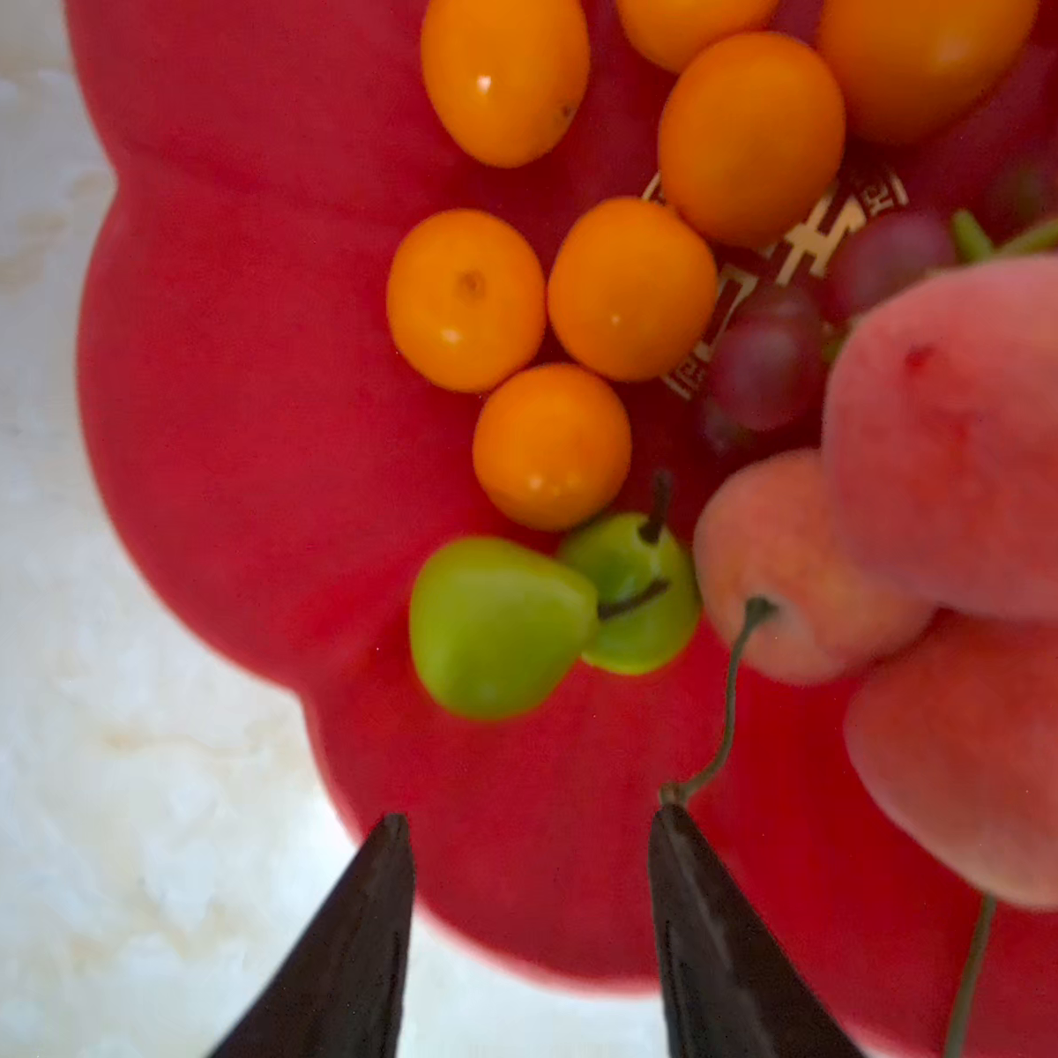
I need the red fruit bowl at (279, 453) at the green fruit at (502, 607). Do I move it left or right in the picture?
A) right
B) left
Answer: A
Is the green fruit at (502, 607) narrow enough to grasp if the fingers open to 3 inches?
A) No
B) Yes
Answer: B
